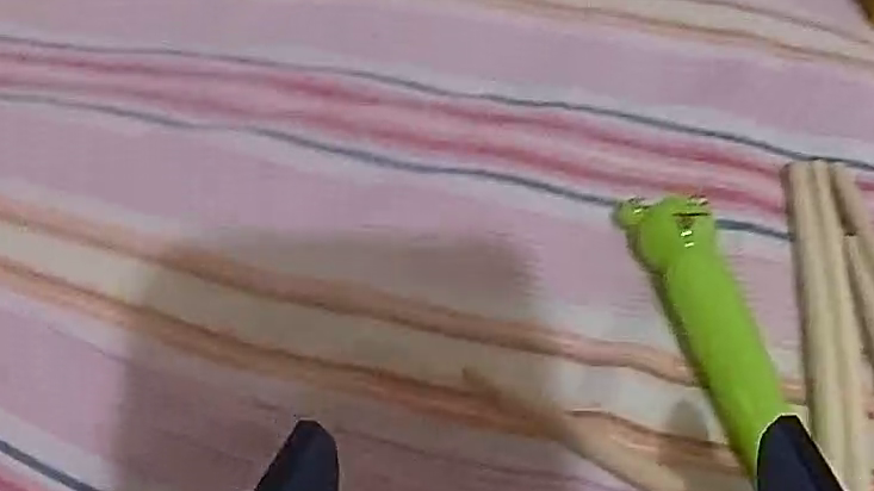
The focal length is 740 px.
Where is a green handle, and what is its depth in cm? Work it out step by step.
Pixel: (673, 237)
Endpoints: (679, 344), (748, 309)
Size in pixels = sqrt((748 - 679)^2 + (344 - 309)^2) = 77 px
Real size ≈ 1.7 cm
Depth = focal length * real size / size in pixels = 740 * 1.7 / 77 = 16.3 cm
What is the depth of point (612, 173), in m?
0.19
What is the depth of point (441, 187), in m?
0.19
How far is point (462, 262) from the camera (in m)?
0.17
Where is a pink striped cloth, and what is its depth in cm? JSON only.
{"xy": [261, 113], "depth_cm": 20.0}
